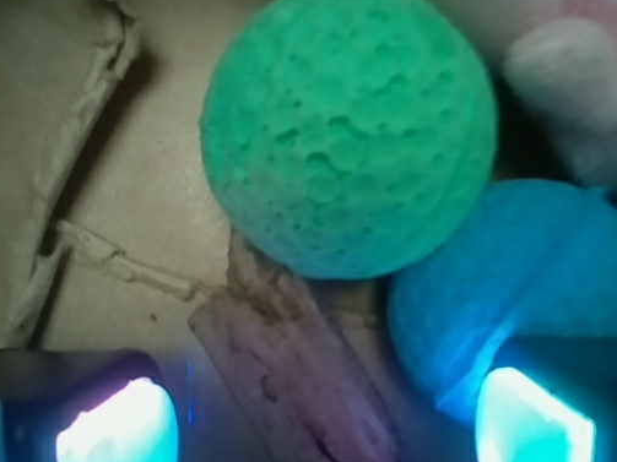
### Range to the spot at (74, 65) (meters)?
0.070 meters, roughly.

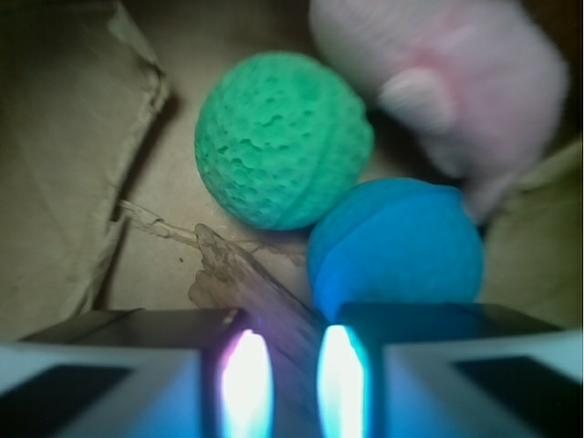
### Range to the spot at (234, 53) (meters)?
0.091 meters, roughly.

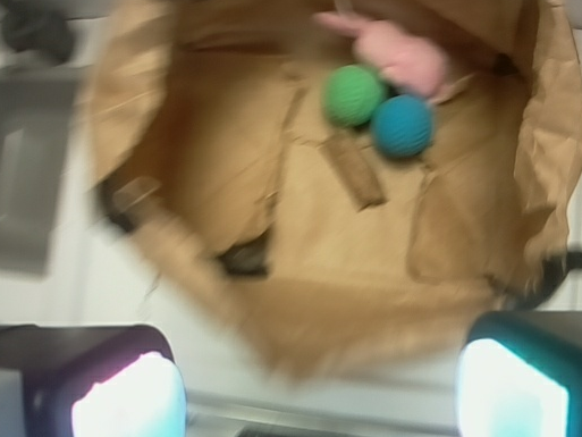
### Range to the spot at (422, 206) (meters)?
0.257 meters, roughly.

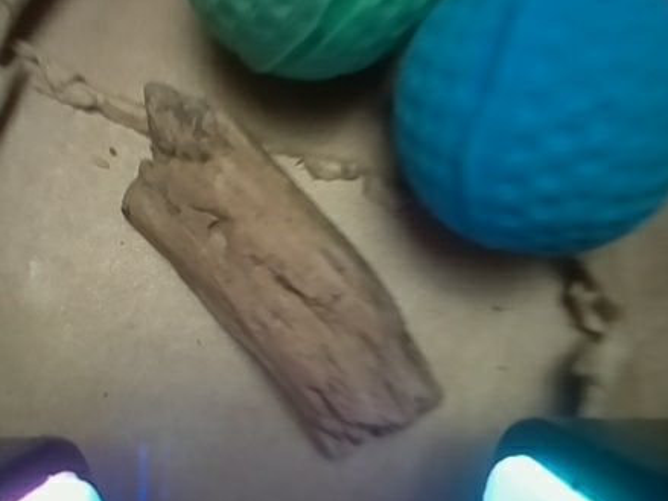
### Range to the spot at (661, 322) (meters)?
0.090 meters, roughly.

